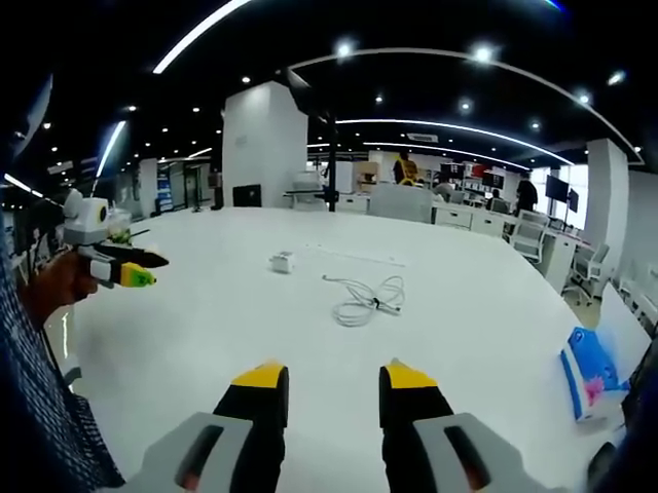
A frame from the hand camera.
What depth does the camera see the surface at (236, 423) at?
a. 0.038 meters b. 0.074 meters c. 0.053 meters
c

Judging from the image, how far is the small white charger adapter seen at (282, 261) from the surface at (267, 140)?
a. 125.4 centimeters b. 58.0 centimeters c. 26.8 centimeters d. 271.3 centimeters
d

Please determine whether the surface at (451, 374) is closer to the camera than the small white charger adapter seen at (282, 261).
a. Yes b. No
a

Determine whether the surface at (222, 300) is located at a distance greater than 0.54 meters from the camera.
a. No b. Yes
a

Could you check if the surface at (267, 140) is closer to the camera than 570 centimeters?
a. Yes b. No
a

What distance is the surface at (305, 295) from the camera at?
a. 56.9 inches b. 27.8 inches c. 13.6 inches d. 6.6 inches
c

